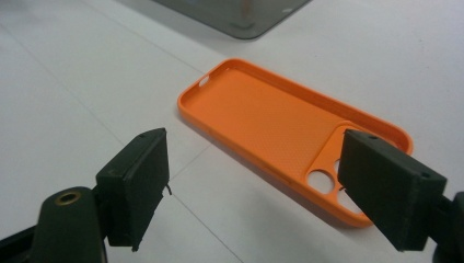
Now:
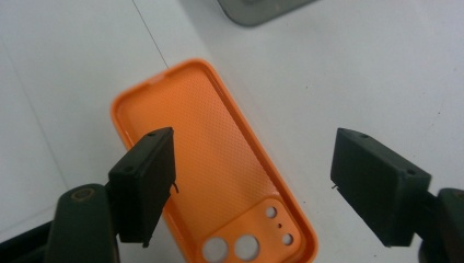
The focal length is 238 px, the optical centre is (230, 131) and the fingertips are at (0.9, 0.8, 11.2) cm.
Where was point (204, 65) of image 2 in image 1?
[238, 61]
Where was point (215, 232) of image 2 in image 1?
[310, 168]
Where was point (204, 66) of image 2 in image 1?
[238, 62]
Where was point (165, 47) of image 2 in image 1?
[196, 63]
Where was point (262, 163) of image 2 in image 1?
[321, 106]
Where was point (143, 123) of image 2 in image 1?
[209, 111]
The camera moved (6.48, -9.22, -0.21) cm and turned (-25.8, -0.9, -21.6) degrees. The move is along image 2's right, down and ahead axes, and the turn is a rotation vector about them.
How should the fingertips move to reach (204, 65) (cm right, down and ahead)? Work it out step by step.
Same point in image 1: (238, 61)
Lens distortion: small
Corrected for the turn = (238, 61) rotated by (25.8, 0.9, 21.6) degrees = (301, -69)
Parallax in y = -69 - 65 = -134 px
Pixels from centre = -69 - 131 = -200 px
Depth = (focal length * move down - pixels from centre * move ahead) / parallax = (238 * (-9.22) - (-200) * (-0.21)) / (-134) = (-2194.36 - 42) / (-134) = -2236.36 / (-134) = 16.7 cm
Right of the camera = (x - centre x) * depth / focal length = (204 - 230) * 16.7 / 238 = -1.8 cm
Down from the camera = (y - centre y) * depth / focal length = (65 - 131) * 16.7 / 238 = -4.6 cm
From the fingertips = (right, down, depth) - fingertips = (-1.8, -4.6, 16.7) - (0.9, 0.8, 11.2) = (-2.7, -5.4, 5.5) cm
Between the fingers? no
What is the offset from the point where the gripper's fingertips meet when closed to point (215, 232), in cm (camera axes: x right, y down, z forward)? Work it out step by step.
Same point in image 1: (310, 168)
Lens distortion: small
Corrected for the turn = (310, 168) rotated by (25.8, 0.9, 21.6) degrees = (315, 90)
Parallax in y = 90 - 232 = -142 px
Pixels from centre = 90 - 131 = -41 px
Depth = (focal length * move down - pixels from centre * move ahead) / parallax = (238 * (-9.22) - (-41) * (-0.21)) / (-142) = (-2194.36 - 8.61) / (-142) = -2202.97 / (-142) = 15.5 cm
Right of the camera = (x - centre x) * depth / focal length = (215 - 230) * 15.5 / 238 = -1.0 cm
Down from the camera = (y - centre y) * depth / focal length = (232 - 131) * 15.5 / 238 = 6.6 cm
From the fingertips = (right, down, depth) - fingertips = (-1.0, 6.6, 15.5) - (0.9, 0.8, 11.2) = (-1.9, 5.8, 4.3) cm
Between the fingers? no
